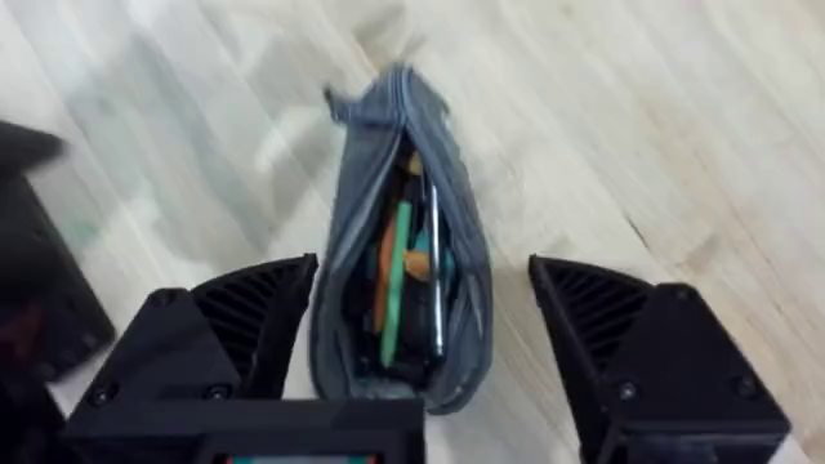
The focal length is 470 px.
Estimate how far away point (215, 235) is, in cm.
37.6
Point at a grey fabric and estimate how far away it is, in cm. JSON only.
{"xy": [400, 107], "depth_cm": 27.7}
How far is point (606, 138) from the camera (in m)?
0.35
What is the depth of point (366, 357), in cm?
32.2
